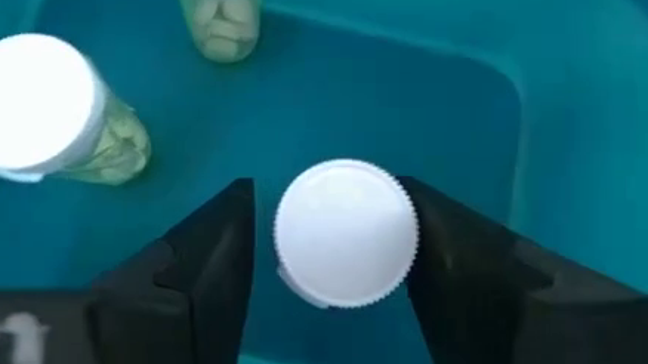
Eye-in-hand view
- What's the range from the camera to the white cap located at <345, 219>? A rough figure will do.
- 9 cm.
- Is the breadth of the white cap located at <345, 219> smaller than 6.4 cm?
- Yes.
